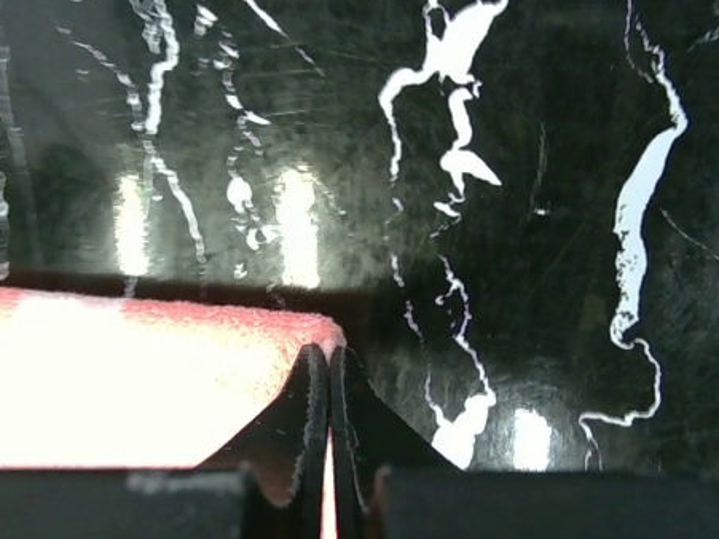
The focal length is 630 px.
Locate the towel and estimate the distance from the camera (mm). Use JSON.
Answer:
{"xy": [61, 354], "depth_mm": 173}

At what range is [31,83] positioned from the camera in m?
0.166

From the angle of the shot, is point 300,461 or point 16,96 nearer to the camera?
point 300,461

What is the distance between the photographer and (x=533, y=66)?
132mm

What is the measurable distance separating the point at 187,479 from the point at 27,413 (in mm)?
178

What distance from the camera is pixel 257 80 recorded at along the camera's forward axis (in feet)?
0.489

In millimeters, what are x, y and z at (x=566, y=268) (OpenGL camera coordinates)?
(46, 0, -142)

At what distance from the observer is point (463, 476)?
0.034m

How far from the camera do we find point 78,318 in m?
0.169

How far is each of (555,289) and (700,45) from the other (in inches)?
2.23

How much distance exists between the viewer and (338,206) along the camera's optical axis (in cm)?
15.3

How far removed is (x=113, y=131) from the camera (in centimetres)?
16.4

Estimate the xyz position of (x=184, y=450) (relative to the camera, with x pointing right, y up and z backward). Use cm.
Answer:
(-4.9, -5.0, -17.0)

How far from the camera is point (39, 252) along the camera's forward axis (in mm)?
182

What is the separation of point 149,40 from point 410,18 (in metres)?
0.066

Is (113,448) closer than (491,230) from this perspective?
No

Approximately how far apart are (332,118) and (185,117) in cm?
3.9

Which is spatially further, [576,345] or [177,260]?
[177,260]
